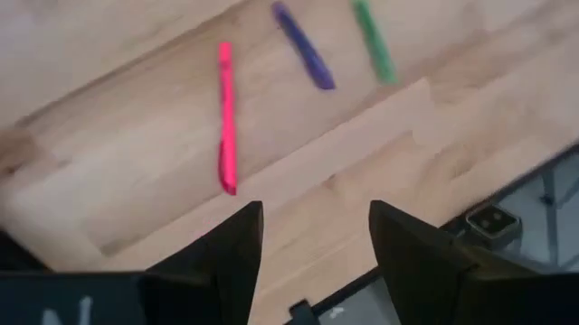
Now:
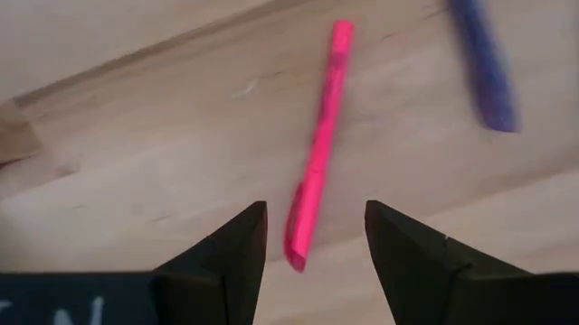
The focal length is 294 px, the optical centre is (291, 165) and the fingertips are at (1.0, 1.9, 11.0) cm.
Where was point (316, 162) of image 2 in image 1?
[228, 127]
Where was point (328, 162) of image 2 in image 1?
[235, 125]
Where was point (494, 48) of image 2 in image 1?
[310, 44]
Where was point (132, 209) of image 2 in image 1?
[116, 180]
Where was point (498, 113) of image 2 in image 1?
[322, 80]
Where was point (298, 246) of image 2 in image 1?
[228, 180]
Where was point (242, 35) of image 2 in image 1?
[165, 58]
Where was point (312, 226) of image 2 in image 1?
[235, 165]
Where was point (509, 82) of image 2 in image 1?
[324, 61]
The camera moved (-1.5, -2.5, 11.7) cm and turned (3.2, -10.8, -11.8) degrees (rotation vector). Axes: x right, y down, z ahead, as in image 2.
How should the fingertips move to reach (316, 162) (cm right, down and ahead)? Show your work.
Same point in image 1: (228, 127)
Lens distortion: small, but the shift is too small to rely on once the turn is undone
Depth by eye ≈ 15.8 cm
Right of the camera = (x − centre x) × depth / focal length = (316 − 291) × 15.8 / 294 = 1.3 cm
Down from the camera = (y − centre y) × depth / focal length = (162 − 165) × 15.8 / 294 = -0.2 cm
From the fingertips = (right, down, depth) − fingertips = (1.3, -0.2, 15.8) − (1.0, 1.9, 11.0) = (0.3, -2.1, 4.8) cm
Between the fingers? no
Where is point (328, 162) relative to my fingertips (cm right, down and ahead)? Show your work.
Same point in image 1: (235, 125)
Lens distortion: small
Without the rotation = (235, 125) rotated by (-3.2, 10.8, 11.8) degrees = (298, 137)
Shift in x = 298 − 328 = -30 px
Pixels from centre = 298 − 291 = 7 px
Depth = (focal length × move right − pixels from centre × move ahead) / shift = (294 × (-1.5) − 7 × 11.7) / (-30) = (-441 − 81.9) / (-30) = -522.9 / (-30) = 17.4 cm
Right of the camera = (x − centre x) × depth / focal length = (328 − 291) × 17.4 / 294 = 2.2 cm
Down from the camera = (y − centre y) × depth / focal length = (162 − 165) × 17.4 / 294 = -0.2 cm
From the fingertips = (right, down, depth) − fingertips = (2.2, -0.2, 17.4) − (1.0, 1.9, 11.0) = (1.2, -2.1, 6.4) cm
Between the fingers? no
